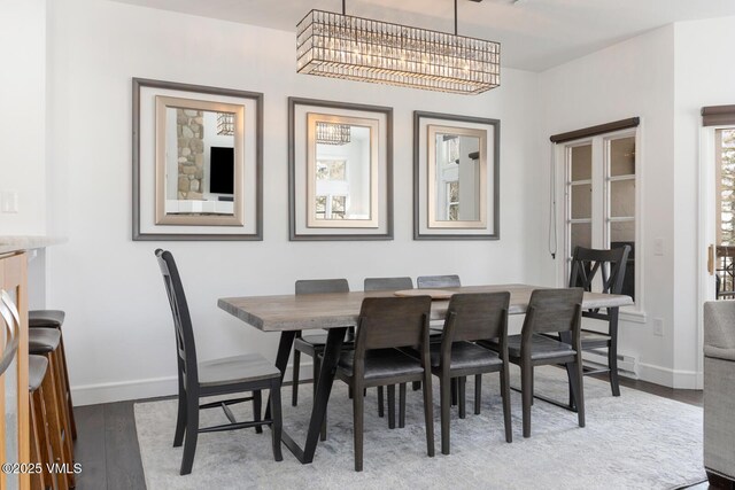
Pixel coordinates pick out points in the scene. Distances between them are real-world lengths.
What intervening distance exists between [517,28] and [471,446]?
3108 millimetres

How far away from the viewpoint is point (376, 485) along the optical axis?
7.77 ft

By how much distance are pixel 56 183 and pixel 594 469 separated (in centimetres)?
353

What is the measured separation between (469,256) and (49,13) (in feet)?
12.0

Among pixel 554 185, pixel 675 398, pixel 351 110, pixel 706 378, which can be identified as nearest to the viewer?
pixel 706 378

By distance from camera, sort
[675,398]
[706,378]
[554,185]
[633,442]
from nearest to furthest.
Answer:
1. [706,378]
2. [633,442]
3. [675,398]
4. [554,185]

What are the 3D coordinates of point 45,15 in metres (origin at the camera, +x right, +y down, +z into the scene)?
(-1.88, -1.34, 3.17)

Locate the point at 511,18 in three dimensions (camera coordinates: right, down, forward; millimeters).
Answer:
(1066, -1673, 4008)

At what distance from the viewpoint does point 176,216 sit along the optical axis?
3832mm

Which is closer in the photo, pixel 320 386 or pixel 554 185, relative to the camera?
pixel 320 386

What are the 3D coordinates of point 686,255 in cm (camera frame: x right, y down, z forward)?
(238, 8, 404)

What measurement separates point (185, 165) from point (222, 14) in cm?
112

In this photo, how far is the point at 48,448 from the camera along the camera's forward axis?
2002 millimetres

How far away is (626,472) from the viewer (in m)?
2.51

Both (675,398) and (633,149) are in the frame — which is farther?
(633,149)

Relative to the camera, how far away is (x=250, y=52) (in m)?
4.08

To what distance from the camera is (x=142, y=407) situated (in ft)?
11.5

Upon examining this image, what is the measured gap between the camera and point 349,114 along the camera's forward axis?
4.41 m

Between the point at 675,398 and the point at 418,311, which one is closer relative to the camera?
the point at 418,311

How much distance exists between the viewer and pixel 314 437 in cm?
256

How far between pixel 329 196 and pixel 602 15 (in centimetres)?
243

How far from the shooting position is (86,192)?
3596 mm

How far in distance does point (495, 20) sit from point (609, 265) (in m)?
2.19
